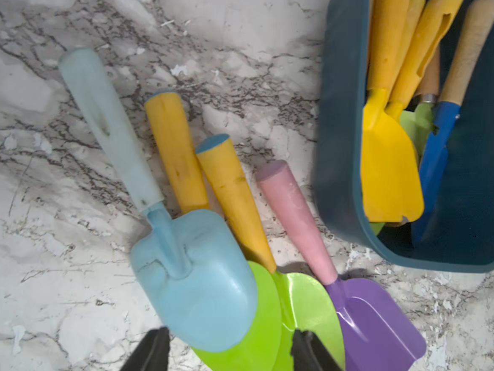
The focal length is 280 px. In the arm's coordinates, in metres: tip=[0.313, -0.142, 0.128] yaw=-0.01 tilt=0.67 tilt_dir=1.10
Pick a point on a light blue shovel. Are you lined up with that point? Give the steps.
Light blue shovel: pixel (197, 289)
Spot straight below the gripper: (182, 287)
Offset right in the picture ≈ 0.009 m
Offset up in the picture ≈ -0.001 m
Picture right, in the arm's axes = (cos(yaw), sin(yaw)) = (cos(-0.01), sin(-0.01)) = (1.000, -0.010)
Picture up, in the arm's axes = (-sin(yaw), cos(yaw)) = (0.010, 1.000)
Move = offset right · picture right + offset up · picture up = 0.009 · (1.000, -0.010) + (-0.001) · (0.010, 1.000) = (0.009, -0.001) m
Goal = tip + move = (0.313, -0.142) + (0.009, -0.001) = (0.322, -0.143) m
Distance to move = √(0.009² + (-0.001)²) = 0.009 m
Lined up (within 0.02 m)? 0.009 < 0.02, so yes
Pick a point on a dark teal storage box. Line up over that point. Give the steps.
Dark teal storage box: pixel (338, 153)
Spot straight below the gripper: (182, 287)
Offset right in the picture ≈ 0.106 m
Offset up in the picture ≈ 0.083 m
Picture right, in the arm's axes = (cos(yaw), sin(yaw)) = (cos(-0.01), sin(-0.01)) = (1.000, -0.010)
Picture up, in the arm's axes = (-sin(yaw), cos(yaw)) = (0.010, 1.000)
Move = offset right · picture right + offset up · picture up = 0.106 · (1.000, -0.010) + 0.083 · (0.010, 1.000) = (0.107, 0.082) m
Goal = tip + move = (0.313, -0.142) + (0.107, 0.082) = (0.420, -0.060) m
Distance to move = √(0.107² + 0.082²) = 0.135 m
Lined up before moving (within 0.02 m)? 0.135 ≥ 0.02, so no
